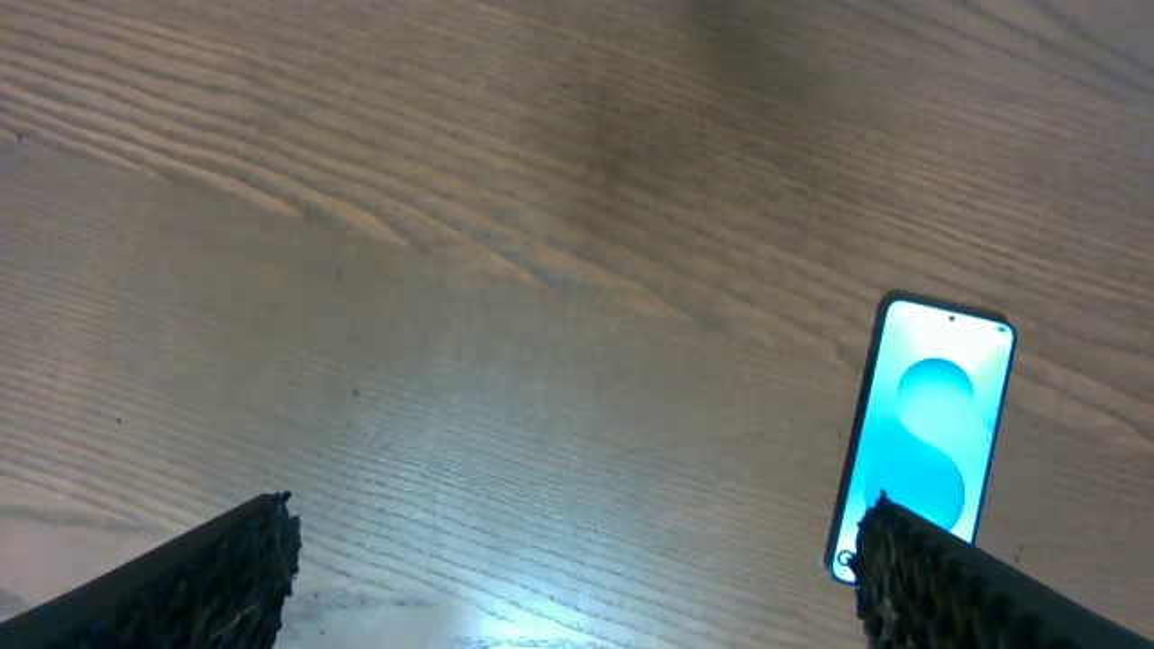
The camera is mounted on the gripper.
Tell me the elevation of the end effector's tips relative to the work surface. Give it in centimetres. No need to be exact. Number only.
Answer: 22
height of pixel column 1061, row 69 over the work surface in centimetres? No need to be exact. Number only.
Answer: 0
